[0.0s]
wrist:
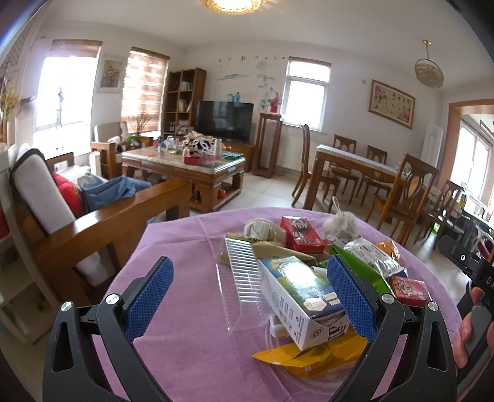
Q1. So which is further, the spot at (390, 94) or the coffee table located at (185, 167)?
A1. The spot at (390, 94)

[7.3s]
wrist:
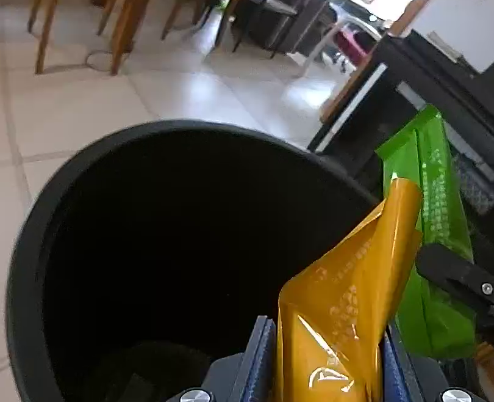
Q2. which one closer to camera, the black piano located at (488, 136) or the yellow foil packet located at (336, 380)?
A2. The yellow foil packet

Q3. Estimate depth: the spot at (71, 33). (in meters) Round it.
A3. Approximately 1.8 meters

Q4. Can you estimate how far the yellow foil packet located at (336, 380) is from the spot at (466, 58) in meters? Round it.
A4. Approximately 2.2 meters

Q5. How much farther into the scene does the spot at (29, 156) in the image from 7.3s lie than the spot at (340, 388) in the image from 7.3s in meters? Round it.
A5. Approximately 1.0 meters

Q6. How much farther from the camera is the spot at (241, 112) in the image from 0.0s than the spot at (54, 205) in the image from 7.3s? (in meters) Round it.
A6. 3.2 meters

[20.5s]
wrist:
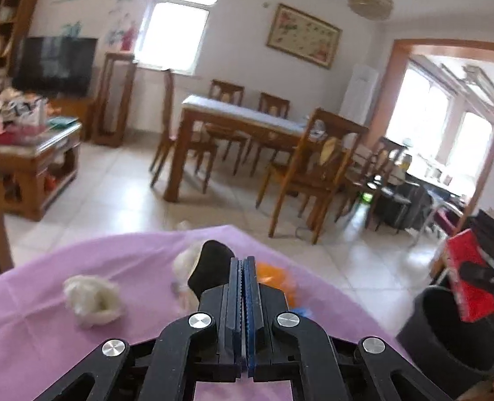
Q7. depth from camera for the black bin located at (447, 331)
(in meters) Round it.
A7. Approximately 0.5 meters

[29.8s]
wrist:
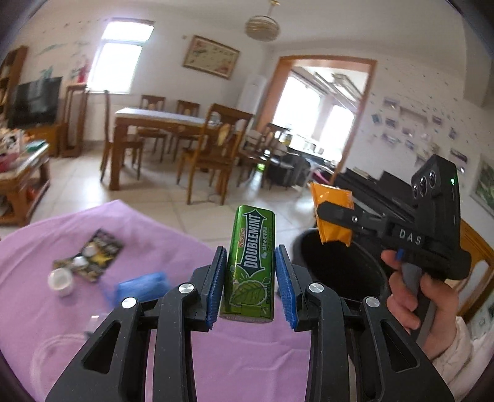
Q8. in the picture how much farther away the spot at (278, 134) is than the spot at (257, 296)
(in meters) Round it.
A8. Approximately 2.7 meters

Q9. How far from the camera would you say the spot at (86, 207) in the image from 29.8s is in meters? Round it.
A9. Approximately 1.3 meters

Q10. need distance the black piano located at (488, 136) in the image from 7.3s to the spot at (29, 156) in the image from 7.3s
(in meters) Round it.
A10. Approximately 1.7 meters

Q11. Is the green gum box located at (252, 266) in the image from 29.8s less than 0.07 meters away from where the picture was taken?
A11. No

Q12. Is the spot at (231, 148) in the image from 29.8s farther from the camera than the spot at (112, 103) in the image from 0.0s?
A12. No

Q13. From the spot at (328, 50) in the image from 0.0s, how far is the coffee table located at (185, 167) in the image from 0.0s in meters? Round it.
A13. Approximately 3.4 meters

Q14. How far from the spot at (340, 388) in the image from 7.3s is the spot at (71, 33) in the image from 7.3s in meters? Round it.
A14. Approximately 2.3 meters

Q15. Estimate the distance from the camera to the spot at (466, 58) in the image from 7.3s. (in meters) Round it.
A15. Approximately 1.7 meters

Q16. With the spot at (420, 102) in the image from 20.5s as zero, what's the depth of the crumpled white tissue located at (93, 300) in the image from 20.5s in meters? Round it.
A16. Approximately -3.5 meters

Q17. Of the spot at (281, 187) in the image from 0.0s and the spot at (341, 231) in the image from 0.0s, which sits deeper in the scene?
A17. The spot at (281, 187) in the image from 0.0s

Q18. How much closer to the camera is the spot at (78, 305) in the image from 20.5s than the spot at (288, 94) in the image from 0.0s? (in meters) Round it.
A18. 2.9 meters

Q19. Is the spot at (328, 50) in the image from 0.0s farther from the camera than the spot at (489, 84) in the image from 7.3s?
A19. Yes

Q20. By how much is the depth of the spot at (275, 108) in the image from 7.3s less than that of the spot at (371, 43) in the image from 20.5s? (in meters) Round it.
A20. 1.1 meters

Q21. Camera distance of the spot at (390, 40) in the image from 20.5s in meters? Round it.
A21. Approximately 3.2 meters

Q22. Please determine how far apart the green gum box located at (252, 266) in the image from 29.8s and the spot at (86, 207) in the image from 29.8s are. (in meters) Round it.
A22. Approximately 1.8 meters

